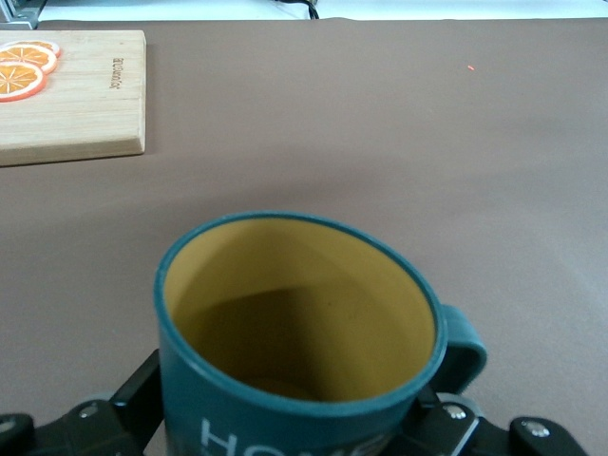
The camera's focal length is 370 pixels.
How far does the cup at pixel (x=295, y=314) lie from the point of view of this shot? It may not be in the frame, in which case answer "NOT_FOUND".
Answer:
I'd say 5.8 in.
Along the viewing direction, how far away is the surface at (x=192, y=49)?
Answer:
Around 18.0 in.
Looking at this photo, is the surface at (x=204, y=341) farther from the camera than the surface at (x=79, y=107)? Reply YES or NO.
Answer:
NO.
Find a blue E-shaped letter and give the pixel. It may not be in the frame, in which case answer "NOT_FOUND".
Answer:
NOT_FOUND
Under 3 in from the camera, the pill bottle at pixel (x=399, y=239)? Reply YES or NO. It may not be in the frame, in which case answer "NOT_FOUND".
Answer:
NOT_FOUND
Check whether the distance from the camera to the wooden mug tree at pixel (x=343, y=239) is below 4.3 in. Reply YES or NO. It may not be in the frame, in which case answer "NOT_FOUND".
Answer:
NOT_FOUND
